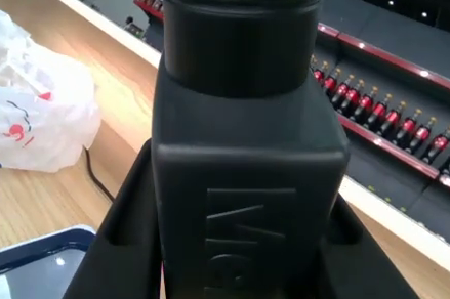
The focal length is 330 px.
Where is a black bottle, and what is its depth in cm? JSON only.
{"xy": [394, 117], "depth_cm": 165.9}
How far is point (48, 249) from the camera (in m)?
0.168
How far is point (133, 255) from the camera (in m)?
0.075
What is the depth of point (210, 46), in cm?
6.3
